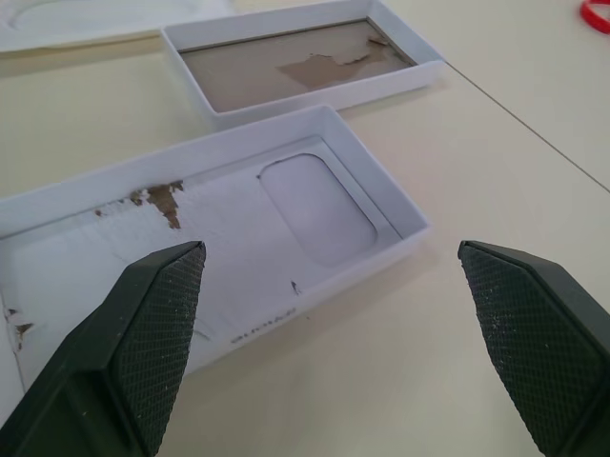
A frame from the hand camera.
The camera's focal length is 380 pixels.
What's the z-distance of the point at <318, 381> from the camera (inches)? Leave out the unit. 6.4
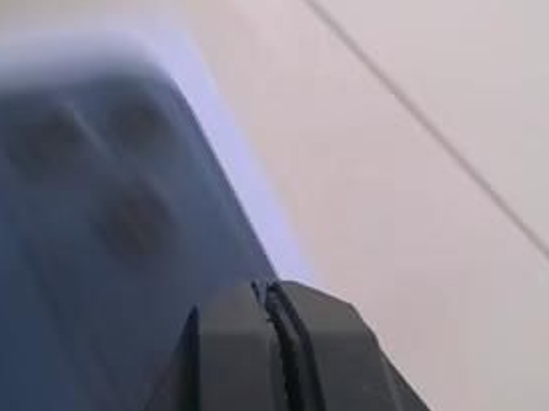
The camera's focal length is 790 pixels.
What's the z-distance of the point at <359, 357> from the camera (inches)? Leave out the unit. 2.9
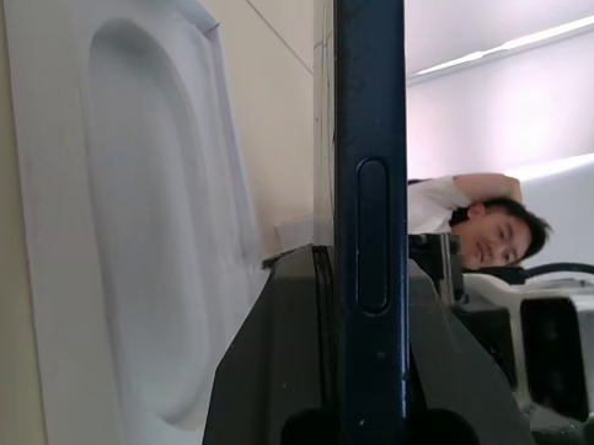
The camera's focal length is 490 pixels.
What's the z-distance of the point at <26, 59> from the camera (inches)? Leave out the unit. 5.3
